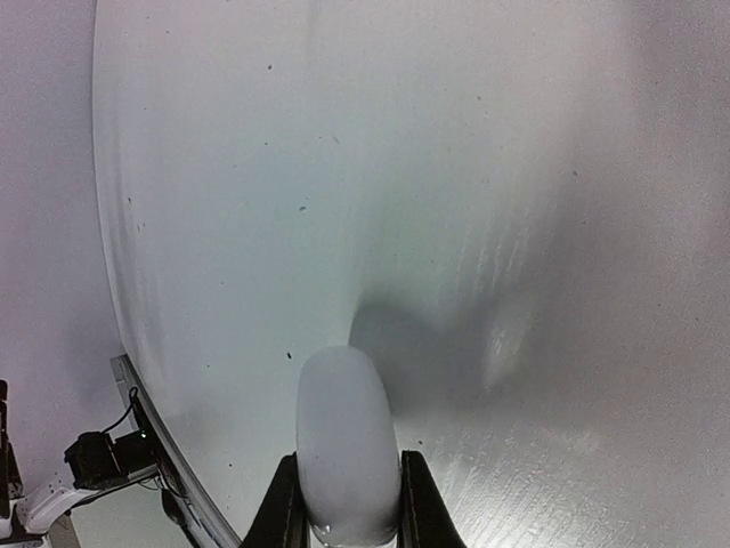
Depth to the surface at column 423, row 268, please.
Looks like 92 mm.
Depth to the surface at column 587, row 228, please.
Looks like 61 mm.
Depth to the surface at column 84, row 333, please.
Looks like 584 mm.
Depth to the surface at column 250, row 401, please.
Looks like 196 mm.
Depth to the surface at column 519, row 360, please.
Looks like 77 mm.
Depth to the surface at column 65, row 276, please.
Looks like 528 mm.
